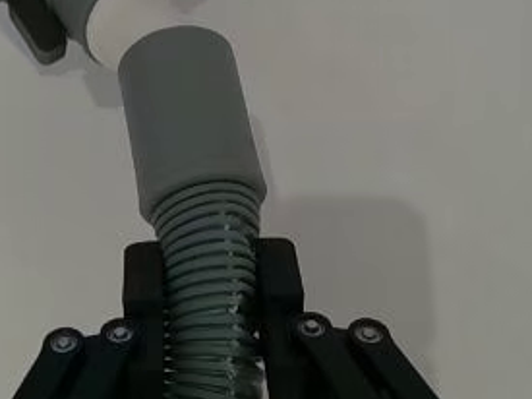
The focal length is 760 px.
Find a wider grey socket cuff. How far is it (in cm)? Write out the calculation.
Position in the image: (188, 124)
Edges: (129, 130), (245, 108)
Size in pixels = √((245 - 129)² + (130 - 108)²) = 118 px
Real size ≈ 2.7 cm
Distance = focal length × real size / size in pixels = 760 × 2.7 / 118 = 17.4 cm
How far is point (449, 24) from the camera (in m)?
0.291
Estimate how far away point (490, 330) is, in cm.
22.5
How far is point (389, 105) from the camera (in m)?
0.273
